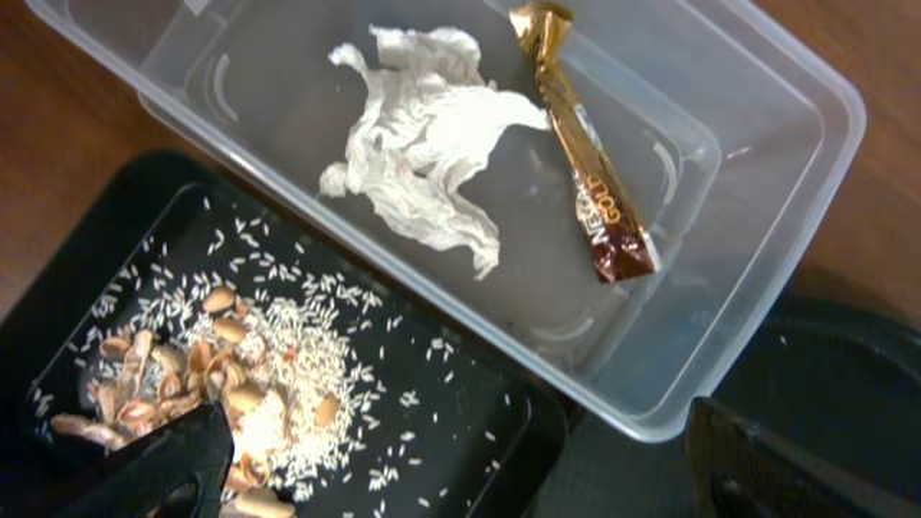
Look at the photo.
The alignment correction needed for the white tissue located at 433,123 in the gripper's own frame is 1.4 cm left and 2.9 cm up.
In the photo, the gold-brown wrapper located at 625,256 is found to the right of the gripper.
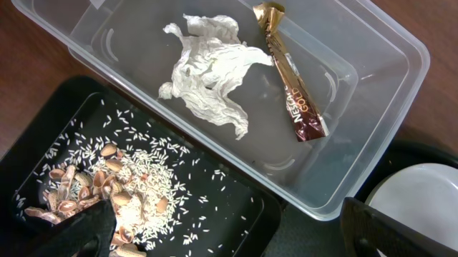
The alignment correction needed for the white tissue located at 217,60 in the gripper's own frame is 1.3 cm left and 3.0 cm up.
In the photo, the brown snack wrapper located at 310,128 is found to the right of the gripper.
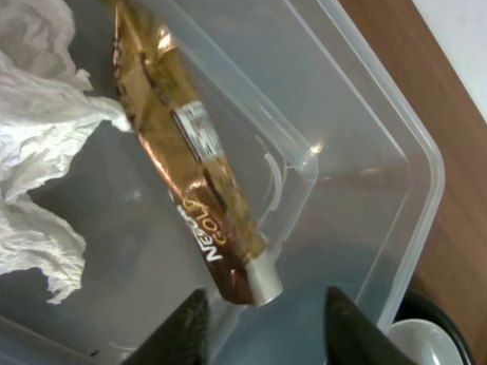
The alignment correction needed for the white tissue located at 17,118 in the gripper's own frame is 9.5 cm left and 3.8 cm up.
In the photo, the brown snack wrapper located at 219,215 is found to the left of the gripper.
